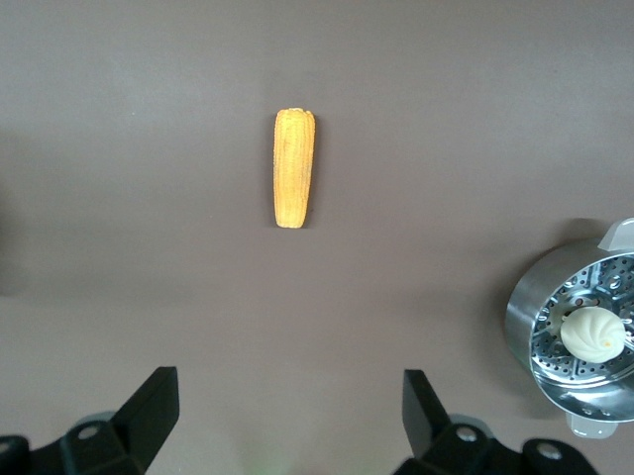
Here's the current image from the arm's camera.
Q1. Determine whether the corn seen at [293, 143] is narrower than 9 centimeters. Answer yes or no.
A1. Yes

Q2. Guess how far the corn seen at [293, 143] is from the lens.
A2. 48.1 centimeters

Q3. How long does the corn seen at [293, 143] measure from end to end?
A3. 15.2 centimeters

